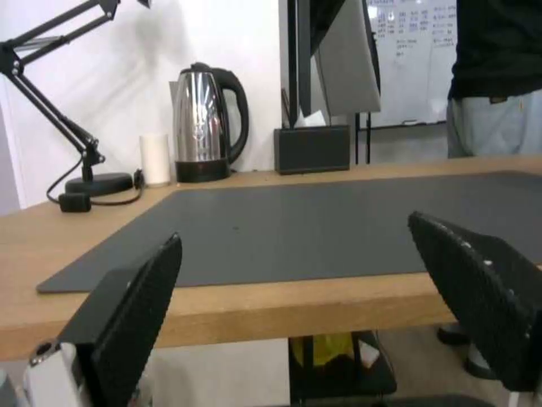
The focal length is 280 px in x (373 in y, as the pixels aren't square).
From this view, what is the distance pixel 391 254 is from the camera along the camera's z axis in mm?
258

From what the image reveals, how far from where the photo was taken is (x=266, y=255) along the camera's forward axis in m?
0.273

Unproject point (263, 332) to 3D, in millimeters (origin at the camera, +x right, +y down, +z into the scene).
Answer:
(-5, 66, 195)

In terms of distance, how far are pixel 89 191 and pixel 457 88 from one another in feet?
4.454

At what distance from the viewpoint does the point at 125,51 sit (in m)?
0.797

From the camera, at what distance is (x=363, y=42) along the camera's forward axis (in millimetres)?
1626

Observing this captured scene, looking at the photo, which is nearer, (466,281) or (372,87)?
(466,281)

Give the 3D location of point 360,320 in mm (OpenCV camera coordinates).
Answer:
(64, 60, 197)

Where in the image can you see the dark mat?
(316, 225)

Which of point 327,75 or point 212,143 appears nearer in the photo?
point 212,143

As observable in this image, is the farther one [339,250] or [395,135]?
[395,135]

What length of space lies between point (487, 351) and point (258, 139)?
0.803 m

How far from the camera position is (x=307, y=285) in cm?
21.8

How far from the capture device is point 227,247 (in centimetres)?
29.7

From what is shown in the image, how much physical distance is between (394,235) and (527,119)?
1.087m

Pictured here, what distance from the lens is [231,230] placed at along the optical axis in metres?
0.348

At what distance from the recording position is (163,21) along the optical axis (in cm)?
78.5

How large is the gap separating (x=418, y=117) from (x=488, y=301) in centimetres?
306.2
